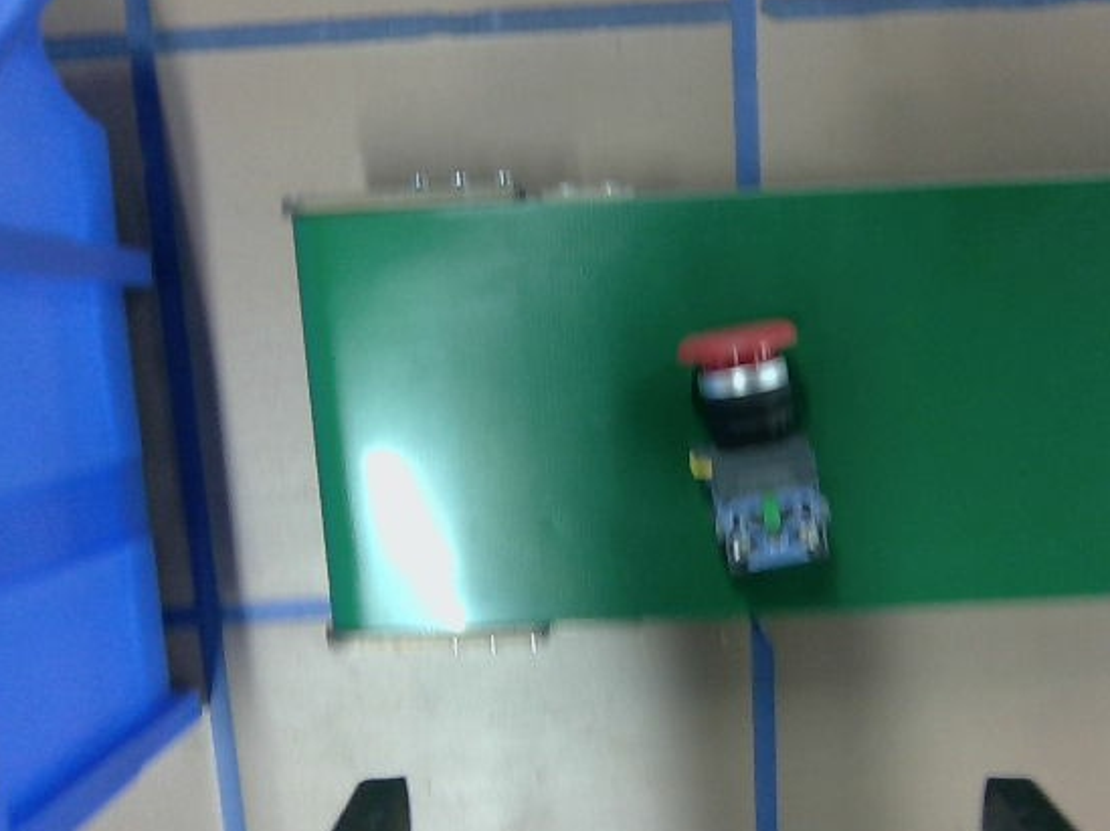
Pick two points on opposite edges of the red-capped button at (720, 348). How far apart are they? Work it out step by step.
True span ≈ 4.1 cm
Opposite edges: (678, 357), (795, 334)
Apparent span = √((795 − 678)² + (357 − 334)²) = 119 px
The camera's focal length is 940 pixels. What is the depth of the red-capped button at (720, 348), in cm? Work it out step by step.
Depth = focal length × true span ÷ apparent span = 940 × 4.1 ÷ 119 = 32.4 cm
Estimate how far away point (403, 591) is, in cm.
33.5
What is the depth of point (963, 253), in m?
0.319
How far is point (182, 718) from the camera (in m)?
0.395
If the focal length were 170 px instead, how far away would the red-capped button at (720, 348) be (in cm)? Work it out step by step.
Depth = focal length × true span ÷ apparent span = 170 × 4.1 ÷ 119 = 5.9 cm
